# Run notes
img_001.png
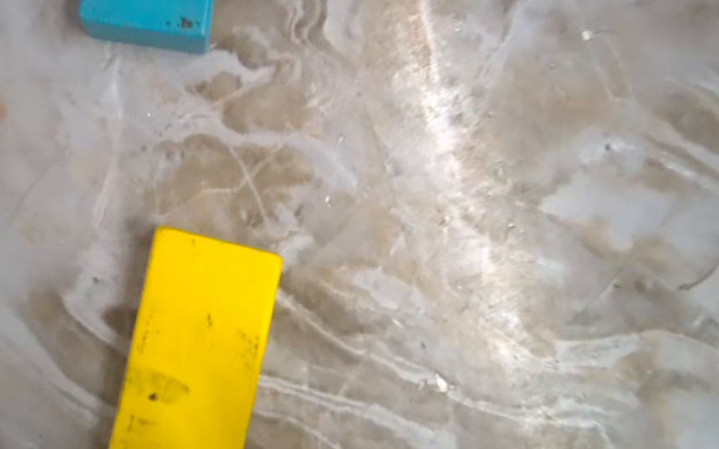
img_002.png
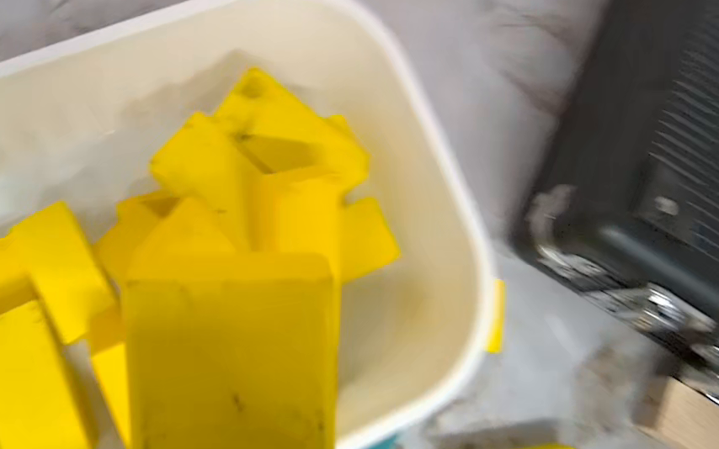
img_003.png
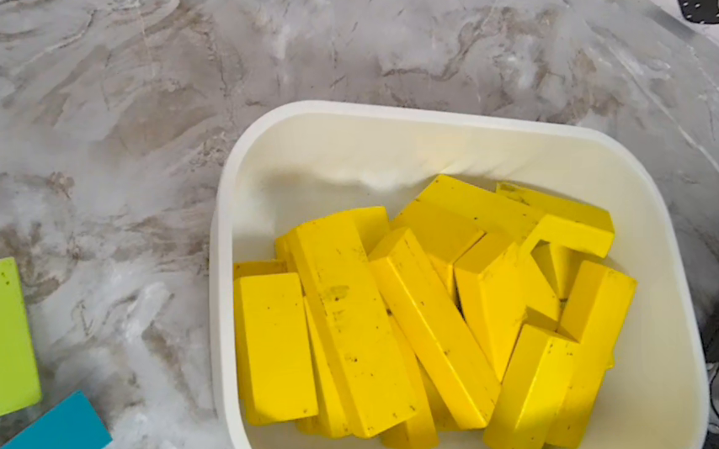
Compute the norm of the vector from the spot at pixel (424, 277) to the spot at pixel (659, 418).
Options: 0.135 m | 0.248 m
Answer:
0.135 m
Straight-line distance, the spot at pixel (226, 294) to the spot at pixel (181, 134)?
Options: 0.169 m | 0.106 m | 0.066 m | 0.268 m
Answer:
0.106 m
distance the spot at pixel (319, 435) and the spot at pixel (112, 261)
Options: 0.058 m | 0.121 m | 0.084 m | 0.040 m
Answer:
0.121 m
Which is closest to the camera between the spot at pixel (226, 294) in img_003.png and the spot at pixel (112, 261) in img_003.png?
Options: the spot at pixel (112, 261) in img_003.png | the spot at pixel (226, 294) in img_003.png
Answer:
the spot at pixel (226, 294) in img_003.png
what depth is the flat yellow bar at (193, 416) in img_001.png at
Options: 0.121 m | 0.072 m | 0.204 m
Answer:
0.121 m
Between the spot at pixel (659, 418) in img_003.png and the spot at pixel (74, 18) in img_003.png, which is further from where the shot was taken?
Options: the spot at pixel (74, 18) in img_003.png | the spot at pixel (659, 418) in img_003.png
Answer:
the spot at pixel (659, 418) in img_003.png
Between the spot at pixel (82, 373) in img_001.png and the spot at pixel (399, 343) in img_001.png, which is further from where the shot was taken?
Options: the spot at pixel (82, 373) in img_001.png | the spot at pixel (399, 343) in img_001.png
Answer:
the spot at pixel (399, 343) in img_001.png
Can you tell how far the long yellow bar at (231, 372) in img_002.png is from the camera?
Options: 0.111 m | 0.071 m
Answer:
0.071 m
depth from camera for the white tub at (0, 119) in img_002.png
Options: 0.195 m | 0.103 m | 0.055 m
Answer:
0.195 m
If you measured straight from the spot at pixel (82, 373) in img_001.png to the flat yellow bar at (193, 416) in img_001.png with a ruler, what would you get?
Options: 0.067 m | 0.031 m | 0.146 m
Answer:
0.031 m
